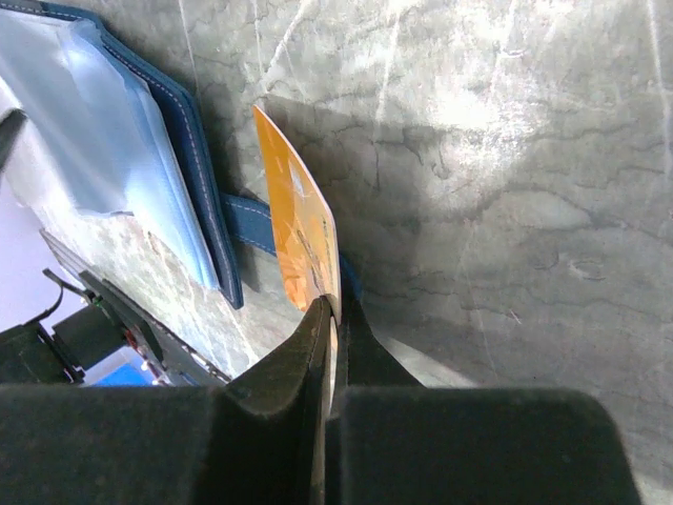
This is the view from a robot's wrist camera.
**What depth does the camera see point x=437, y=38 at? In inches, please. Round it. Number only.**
3

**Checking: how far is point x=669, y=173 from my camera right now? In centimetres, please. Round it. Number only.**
6

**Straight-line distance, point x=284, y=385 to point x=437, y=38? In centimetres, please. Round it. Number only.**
7

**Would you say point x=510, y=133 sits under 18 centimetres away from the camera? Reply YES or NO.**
YES.

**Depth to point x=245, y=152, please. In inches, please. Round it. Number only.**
6

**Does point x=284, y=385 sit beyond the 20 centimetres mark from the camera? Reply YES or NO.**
NO.

